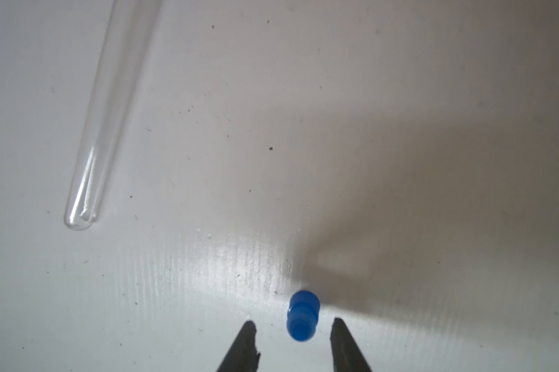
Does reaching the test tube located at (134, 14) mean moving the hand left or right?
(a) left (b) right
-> a
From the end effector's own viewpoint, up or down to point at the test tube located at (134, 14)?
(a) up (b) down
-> a
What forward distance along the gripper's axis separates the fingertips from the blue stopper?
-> 0.9 inches.
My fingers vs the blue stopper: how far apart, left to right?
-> Right: 0.3 inches.
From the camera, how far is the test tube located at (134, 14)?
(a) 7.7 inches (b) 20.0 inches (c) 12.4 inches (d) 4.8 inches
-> d
